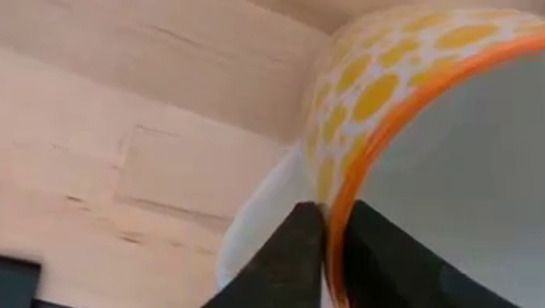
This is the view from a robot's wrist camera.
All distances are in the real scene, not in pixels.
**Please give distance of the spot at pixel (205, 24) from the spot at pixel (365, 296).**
0.124 m or so.

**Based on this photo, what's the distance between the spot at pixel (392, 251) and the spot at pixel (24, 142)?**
~0.162 m

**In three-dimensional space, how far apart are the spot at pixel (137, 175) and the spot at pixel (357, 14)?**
That's roughly 0.106 m.

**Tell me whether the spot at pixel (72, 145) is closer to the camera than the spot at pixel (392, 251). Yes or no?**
no

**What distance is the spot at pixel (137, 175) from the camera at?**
The spot at pixel (137, 175) sits about 0.202 m away.

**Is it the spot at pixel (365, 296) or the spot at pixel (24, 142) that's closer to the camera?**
That's the spot at pixel (365, 296).

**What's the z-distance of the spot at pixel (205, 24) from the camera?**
About 0.181 m.

